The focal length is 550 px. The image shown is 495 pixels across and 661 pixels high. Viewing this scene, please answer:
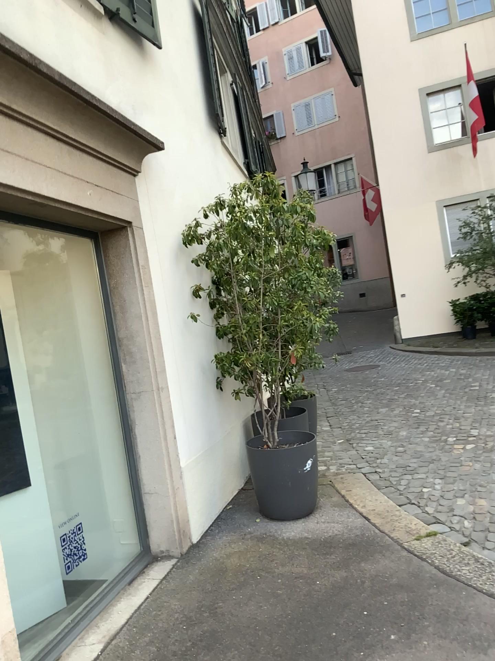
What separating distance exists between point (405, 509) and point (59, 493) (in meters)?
2.43

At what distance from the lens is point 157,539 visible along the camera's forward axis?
361 centimetres

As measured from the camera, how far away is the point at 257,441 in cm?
420

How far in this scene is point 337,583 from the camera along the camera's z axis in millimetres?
2943

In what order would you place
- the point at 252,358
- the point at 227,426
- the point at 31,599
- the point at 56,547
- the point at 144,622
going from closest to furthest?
the point at 144,622 < the point at 31,599 < the point at 56,547 < the point at 252,358 < the point at 227,426

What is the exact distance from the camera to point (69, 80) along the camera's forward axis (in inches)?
111

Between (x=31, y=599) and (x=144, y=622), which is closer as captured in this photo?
(x=144, y=622)

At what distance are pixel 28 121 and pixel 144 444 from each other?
80.1 inches

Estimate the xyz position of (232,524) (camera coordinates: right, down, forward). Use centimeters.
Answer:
(-12, 139, 392)

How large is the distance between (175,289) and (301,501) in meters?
1.78

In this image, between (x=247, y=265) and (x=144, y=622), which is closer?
(x=144, y=622)

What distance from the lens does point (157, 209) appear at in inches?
156

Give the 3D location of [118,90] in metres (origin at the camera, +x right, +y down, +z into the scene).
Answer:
(-0.86, -1.57, 3.63)

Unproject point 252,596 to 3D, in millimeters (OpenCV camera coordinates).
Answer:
(22, 1416, 2908)

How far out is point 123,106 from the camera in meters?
3.66

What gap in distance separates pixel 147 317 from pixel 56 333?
0.69 meters

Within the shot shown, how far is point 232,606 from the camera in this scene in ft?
9.28

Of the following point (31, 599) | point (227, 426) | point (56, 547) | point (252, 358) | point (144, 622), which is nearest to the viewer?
point (144, 622)

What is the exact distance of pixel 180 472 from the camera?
369cm

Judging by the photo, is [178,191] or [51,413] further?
[178,191]

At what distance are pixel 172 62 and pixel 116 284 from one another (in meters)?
2.51

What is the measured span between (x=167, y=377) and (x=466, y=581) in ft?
6.92

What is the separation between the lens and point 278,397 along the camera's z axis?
429cm
